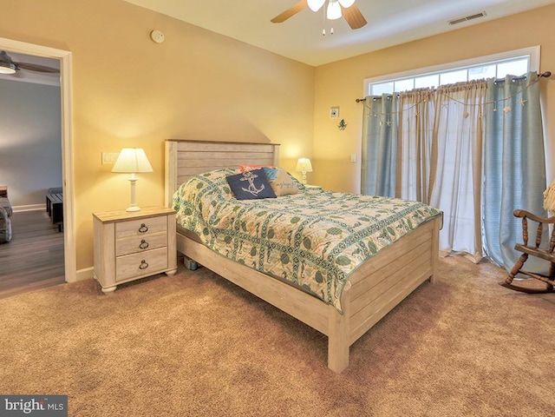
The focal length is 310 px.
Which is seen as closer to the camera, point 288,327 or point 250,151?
point 288,327

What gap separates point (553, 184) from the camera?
2.79 meters

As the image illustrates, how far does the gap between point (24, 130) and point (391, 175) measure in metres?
7.06

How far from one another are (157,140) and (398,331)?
2812 mm

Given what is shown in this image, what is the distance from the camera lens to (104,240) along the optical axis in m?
2.53

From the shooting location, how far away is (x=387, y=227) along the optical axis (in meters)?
2.14

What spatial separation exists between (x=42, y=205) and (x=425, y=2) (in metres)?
7.54

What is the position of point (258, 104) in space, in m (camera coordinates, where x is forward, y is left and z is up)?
(4.16, 0.25, 1.39)

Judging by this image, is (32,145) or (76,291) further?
(32,145)

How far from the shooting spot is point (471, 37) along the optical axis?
3.38 m

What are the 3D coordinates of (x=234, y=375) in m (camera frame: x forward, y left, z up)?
(1.66, 0.23, -0.89)

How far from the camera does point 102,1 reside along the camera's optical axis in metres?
2.75

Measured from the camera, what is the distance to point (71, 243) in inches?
111

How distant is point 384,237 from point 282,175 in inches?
63.5

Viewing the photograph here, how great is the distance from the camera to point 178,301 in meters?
2.51

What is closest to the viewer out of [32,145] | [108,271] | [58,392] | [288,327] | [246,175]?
[58,392]

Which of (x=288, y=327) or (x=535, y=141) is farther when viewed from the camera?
(x=535, y=141)

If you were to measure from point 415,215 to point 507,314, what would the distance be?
3.16 feet

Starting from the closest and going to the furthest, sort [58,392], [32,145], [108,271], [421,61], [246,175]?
[58,392] → [108,271] → [246,175] → [421,61] → [32,145]

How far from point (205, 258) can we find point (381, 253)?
1.59 meters

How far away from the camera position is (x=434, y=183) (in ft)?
12.3

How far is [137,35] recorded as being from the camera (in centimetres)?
298

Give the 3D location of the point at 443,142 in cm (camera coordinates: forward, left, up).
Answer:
(364, -195, 77)
